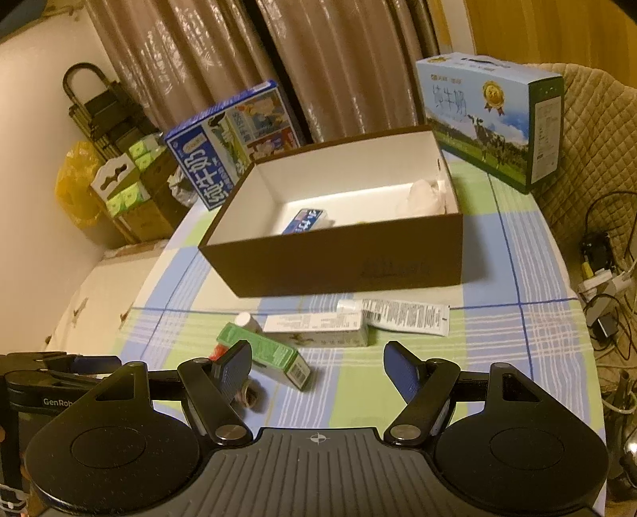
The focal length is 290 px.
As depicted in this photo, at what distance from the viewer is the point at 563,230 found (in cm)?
58.4

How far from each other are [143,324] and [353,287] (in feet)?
1.391

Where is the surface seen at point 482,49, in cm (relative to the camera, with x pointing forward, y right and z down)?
(41.4, 34.3, -47.3)

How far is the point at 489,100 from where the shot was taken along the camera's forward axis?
365mm

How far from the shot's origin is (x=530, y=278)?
1.062 feet

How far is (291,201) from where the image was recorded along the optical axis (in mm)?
609

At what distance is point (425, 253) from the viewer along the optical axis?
326mm

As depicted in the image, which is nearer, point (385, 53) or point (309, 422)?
point (309, 422)

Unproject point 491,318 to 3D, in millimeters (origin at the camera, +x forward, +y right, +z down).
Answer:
(314, 209, 52)

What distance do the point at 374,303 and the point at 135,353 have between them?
1.449 feet

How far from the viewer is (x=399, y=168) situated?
0.502m

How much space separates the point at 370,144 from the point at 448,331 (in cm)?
33.6

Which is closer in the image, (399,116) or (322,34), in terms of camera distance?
(322,34)

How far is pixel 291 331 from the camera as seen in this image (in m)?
0.357

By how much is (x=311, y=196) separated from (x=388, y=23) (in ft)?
3.504

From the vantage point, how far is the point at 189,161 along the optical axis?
609 millimetres

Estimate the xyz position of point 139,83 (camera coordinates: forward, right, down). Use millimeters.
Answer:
(1428, -1207, -1299)

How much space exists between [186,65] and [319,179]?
148.9cm

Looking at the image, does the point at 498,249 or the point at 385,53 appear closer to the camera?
the point at 498,249

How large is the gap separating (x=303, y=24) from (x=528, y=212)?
1.390m

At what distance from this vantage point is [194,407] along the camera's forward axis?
2.66 inches

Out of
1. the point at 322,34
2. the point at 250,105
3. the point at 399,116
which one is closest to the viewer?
the point at 250,105

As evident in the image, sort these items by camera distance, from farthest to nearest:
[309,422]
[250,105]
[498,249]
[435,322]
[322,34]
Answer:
[322,34], [250,105], [498,249], [435,322], [309,422]
